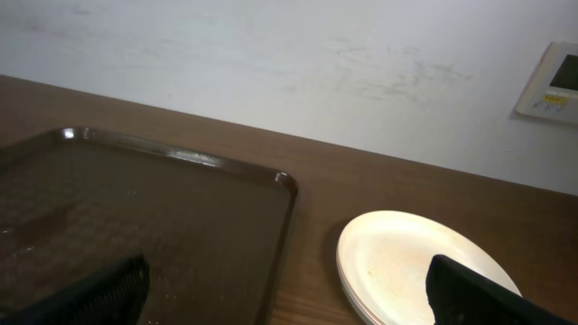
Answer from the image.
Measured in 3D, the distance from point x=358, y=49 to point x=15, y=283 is 21.7 in.
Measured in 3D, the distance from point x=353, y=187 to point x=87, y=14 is 24.8 in.
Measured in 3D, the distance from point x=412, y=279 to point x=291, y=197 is 7.4 in.
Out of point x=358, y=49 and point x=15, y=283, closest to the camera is point x=15, y=283.
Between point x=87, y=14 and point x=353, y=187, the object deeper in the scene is point x=87, y=14.
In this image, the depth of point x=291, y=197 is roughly 16.9 in.
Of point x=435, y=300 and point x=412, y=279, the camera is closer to point x=435, y=300.
